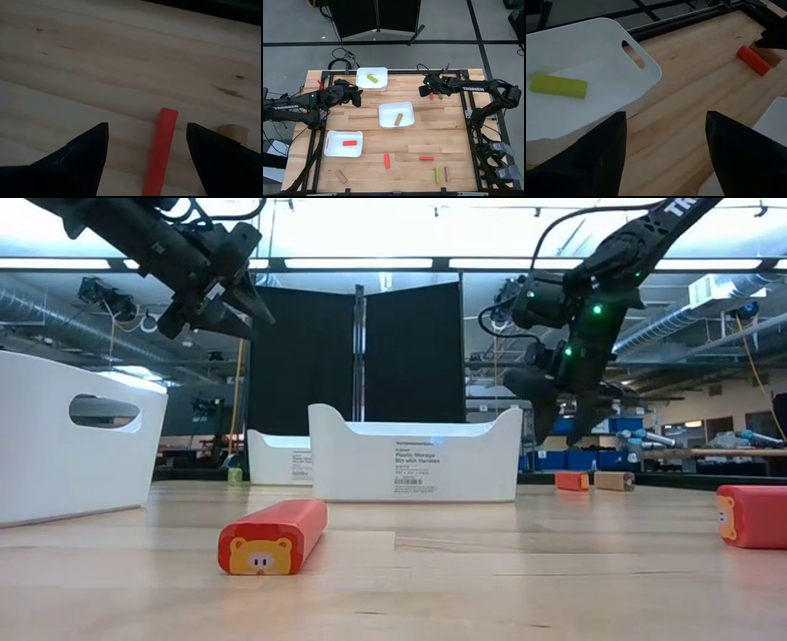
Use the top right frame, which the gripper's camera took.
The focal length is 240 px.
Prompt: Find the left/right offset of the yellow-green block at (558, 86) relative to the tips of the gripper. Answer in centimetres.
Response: Something like 13.6 cm left.

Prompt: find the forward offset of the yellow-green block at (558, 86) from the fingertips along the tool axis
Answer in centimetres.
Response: Around 22.1 cm forward.

